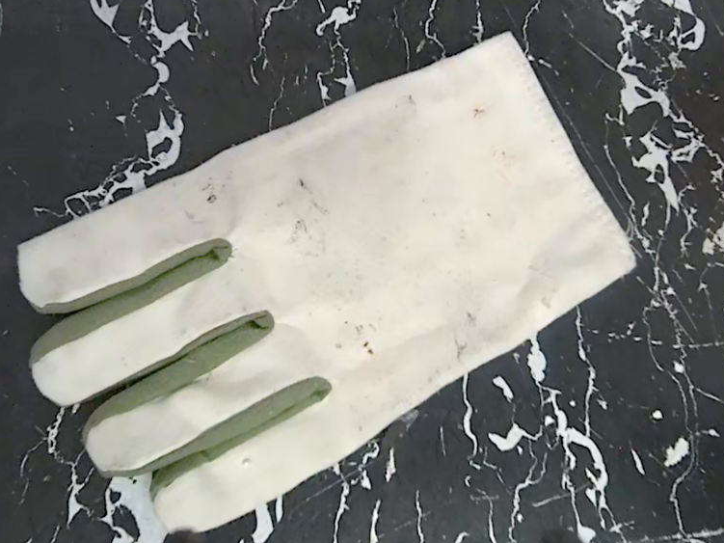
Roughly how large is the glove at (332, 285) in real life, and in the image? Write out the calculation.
Actual size ≈ 25.1 cm
Opposite edges: (74, 407), (583, 167)
Size in the image = √((583 - 74)² + (407 - 167)²) = 563 px
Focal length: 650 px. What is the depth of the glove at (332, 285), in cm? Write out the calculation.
Distance from the camera = focal length · actual size / size in the image = 650 · 25.1 / 563 = 29.0 cm
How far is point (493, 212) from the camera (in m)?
0.309
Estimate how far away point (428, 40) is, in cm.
33.6
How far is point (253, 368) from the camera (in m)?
0.270
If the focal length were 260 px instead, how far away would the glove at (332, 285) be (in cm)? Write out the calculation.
Distance from the camera = focal length · actual size / size in the image = 260 · 25.1 / 563 = 11.6 cm
